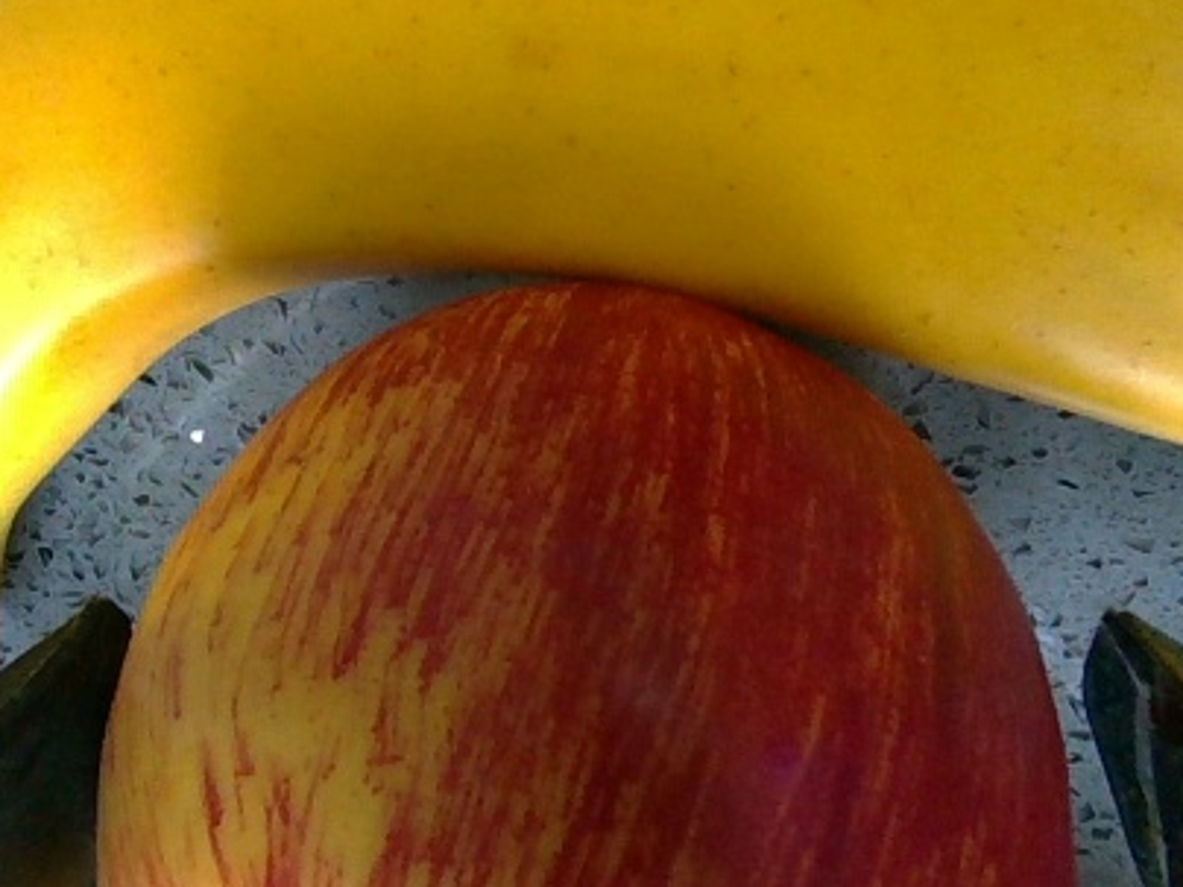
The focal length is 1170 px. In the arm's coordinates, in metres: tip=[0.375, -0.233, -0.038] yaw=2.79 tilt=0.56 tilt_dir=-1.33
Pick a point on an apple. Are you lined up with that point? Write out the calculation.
Apple: at (584, 715)
Where the gripper would land: (595, 644)
Offset right in the image ~ 0.008 m
Offset up in the image ~ 0.006 m (measured in the arm's xy plane; from this camera angle, the point appears below the landing spot)
Image right, in the arm's axes = (cos(yaw), sin(yaw)) = (cos(2.79), sin(2.79)) = (-0.939, 0.344)
Image up, in the arm's axes = (-sin(yaw), cos(yaw)) = (-0.344, -0.939)
Move = offset right * image right + offset up * image up = 0.008 * (-0.939, 0.344) + 0.006 * (-0.344, -0.939) = (-0.010, -0.003) m
New position = tip + move = (0.375, -0.233) + (-0.010, -0.003) = (0.365, -0.236) m
Distance to move = sqrt((-0.010)**2 + (-0.003)**2) = 0.010 m
Lined up (within 0.02 m)? 0.010 < 0.02, so yes
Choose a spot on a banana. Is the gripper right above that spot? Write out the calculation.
Banana: at (1096, 162)
Where the gripper would land: (595, 644)
Offset right in the image ~ 0.037 m
Offset up in the image ~ 0.039 m
Image right, in the arm's axes = (cos(yaw), sin(yaw)) = (cos(2.79), sin(2.79)) = (-0.939, 0.344)
Image up, in the arm's axes = (-sin(yaw), cos(yaw)) = (-0.344, -0.939)
Move = offset right * image right + offset up * image up = 0.037 * (-0.939, 0.344) + 0.039 * (-0.344, -0.939) = (-0.048, -0.024) m
New position = tip + move = (0.375, -0.233) + (-0.048, -0.024) = (0.327, -0.257) m
Distance to move = sqrt((-0.048)**2 + (-0.024)**2) = 0.054 m
Lined up (within 0.02 m)? 0.054 >= 0.02, so no
